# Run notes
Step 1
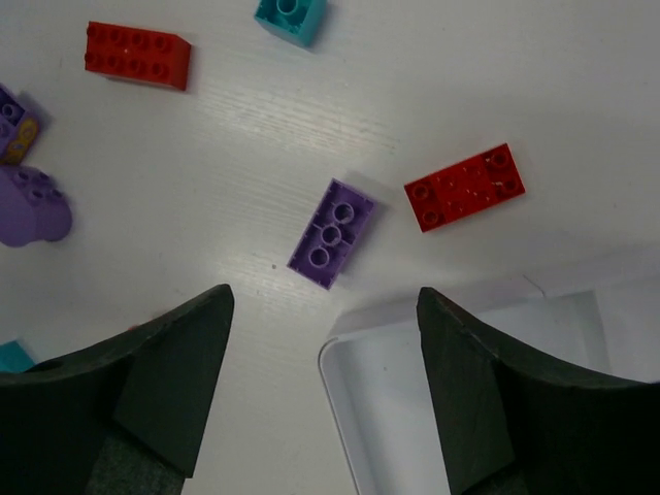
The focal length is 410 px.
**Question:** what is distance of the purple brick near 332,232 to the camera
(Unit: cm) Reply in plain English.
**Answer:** About 25.2 centimeters from the camera.

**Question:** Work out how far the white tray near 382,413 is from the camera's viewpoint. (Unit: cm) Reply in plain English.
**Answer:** Estimated at 27.5 centimeters.

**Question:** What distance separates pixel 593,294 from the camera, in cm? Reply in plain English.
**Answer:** I'd estimate 24.2 centimeters.

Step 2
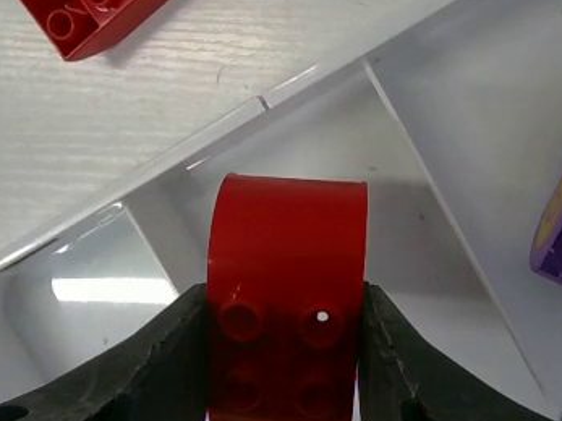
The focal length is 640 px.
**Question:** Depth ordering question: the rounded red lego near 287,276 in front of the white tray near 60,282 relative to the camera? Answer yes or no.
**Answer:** yes

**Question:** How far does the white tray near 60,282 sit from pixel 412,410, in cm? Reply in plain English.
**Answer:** Looks like 17.7 centimeters.

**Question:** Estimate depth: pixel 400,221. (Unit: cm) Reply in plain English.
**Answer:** That's 20.1 centimeters.

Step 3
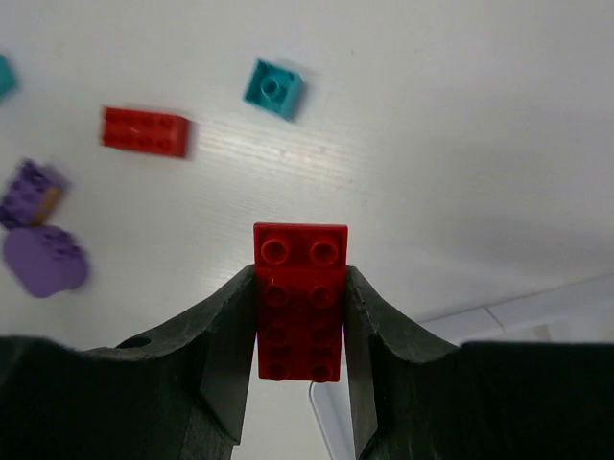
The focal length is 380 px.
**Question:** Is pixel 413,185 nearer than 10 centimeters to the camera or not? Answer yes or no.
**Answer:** no

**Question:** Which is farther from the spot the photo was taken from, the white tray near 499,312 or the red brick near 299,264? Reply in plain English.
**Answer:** Looks like the white tray.

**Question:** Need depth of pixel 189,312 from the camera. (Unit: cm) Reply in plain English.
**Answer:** Approximately 9.5 centimeters.

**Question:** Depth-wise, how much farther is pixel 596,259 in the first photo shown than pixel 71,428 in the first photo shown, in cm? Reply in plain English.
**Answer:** 18.1 centimeters, approximately.

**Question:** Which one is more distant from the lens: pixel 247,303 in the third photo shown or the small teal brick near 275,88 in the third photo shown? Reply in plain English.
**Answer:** The small teal brick near 275,88 in the third photo shown, by depth.

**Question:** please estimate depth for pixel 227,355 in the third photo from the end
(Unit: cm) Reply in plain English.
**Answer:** 29.5 centimeters from the camera.

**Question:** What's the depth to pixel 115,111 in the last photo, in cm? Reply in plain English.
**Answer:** 28.7 centimeters, roughly.

